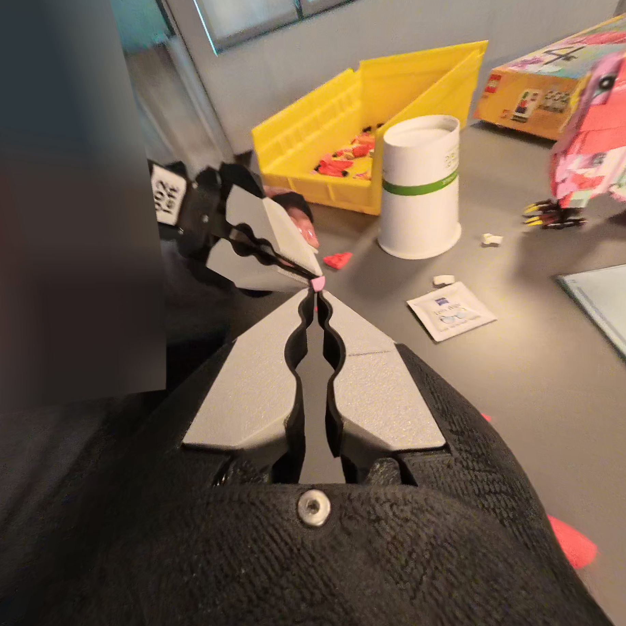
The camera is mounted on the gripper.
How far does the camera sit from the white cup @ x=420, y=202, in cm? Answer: The white cup @ x=420, y=202 sits about 25.5 cm away.
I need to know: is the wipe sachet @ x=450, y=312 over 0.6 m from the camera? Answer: no
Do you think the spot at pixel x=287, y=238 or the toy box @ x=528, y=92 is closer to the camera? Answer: The closer one is the spot at pixel x=287, y=238.
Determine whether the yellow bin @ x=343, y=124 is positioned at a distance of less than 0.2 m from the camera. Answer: no
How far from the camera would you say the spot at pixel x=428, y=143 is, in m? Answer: That's 0.224 m.
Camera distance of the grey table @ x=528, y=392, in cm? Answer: The camera is 18.7 cm from the grey table @ x=528, y=392.
